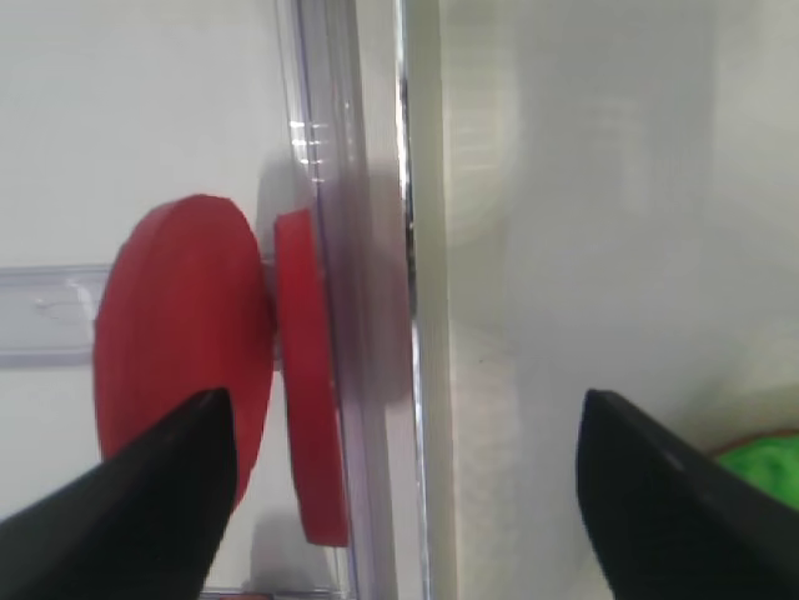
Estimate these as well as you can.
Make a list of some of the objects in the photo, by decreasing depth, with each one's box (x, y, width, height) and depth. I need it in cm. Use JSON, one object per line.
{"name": "green object", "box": [718, 435, 81, 75], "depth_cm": 17.2}
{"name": "red disc", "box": [94, 196, 179, 305], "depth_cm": 13.0}
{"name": "red disc", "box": [275, 210, 73, 336], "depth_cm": 11.5}

